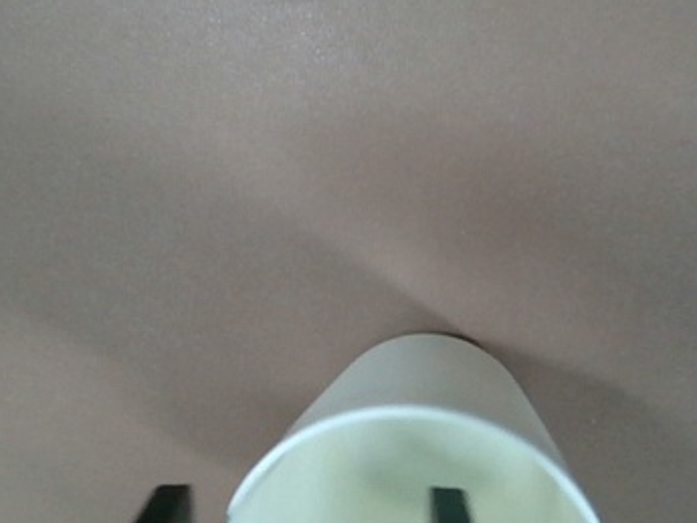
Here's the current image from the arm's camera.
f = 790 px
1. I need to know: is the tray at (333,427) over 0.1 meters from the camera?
I don't see the tray anywhere in the frame.
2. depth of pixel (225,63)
Approximately 0.214 meters
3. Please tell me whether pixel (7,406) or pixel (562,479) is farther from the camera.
Pixel (7,406)
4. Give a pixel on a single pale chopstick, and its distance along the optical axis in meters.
I'd need a view that shows the single pale chopstick, and this one doesn't.
